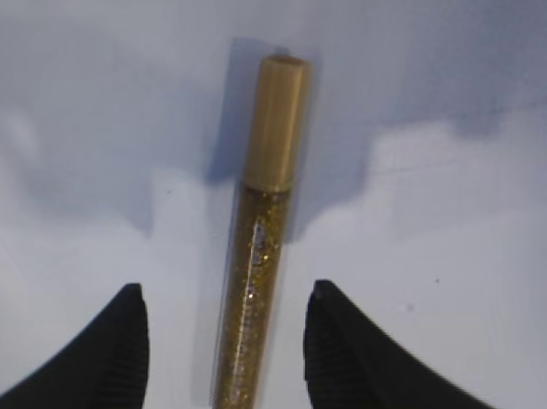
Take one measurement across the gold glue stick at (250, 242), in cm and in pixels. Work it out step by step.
True size ≈ 1.4 cm
Edges: (232, 239), (280, 247)
Size in the image = √((280 - 232)² + (247 - 239)²) = 49 px
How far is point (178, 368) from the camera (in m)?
0.18
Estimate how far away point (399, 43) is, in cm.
12.0
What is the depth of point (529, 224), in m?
0.14
